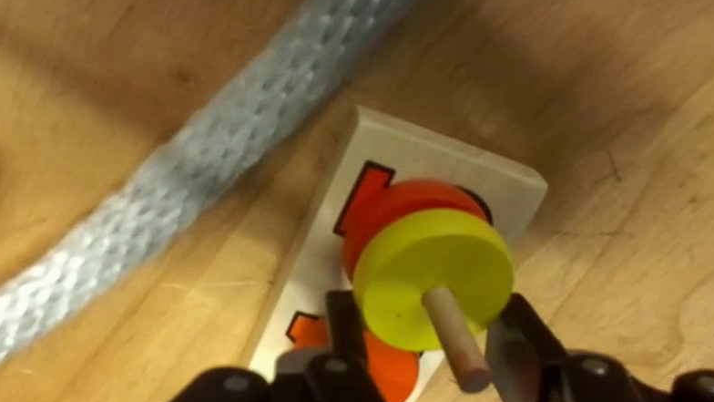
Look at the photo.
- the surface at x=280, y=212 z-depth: 7 inches
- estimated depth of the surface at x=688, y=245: 8 inches
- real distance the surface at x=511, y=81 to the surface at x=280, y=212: 3 inches
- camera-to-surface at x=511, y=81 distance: 7 inches
